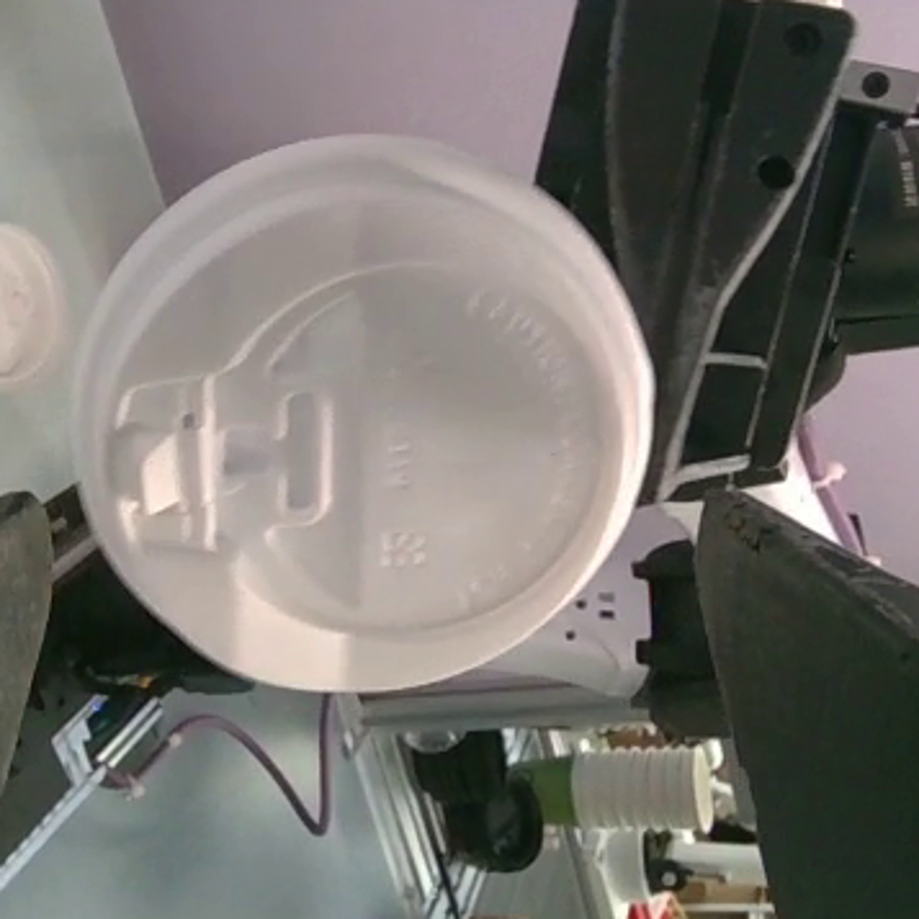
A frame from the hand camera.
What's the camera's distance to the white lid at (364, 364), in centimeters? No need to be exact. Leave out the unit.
16
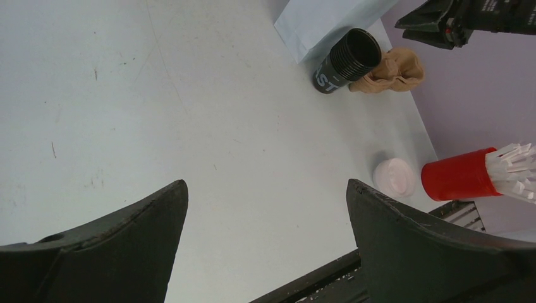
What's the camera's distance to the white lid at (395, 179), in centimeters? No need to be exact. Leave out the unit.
62
